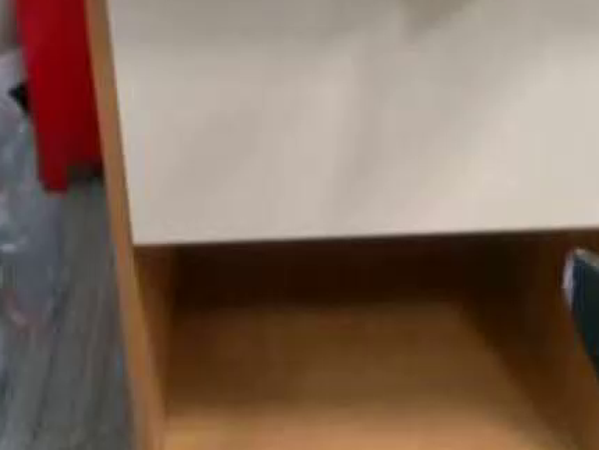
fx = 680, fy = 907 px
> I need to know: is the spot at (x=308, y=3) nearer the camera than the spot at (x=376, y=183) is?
yes
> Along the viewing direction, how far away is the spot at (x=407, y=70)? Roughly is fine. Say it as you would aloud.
forty centimetres
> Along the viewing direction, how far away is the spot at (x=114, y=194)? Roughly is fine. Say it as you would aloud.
forty-three centimetres
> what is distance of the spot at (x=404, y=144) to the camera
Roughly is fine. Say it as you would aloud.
forty-two centimetres
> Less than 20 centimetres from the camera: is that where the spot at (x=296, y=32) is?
no
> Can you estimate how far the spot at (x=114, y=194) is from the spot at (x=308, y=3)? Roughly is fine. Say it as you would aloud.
fifteen centimetres
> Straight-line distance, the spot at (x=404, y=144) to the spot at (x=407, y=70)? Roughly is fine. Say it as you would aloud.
four centimetres
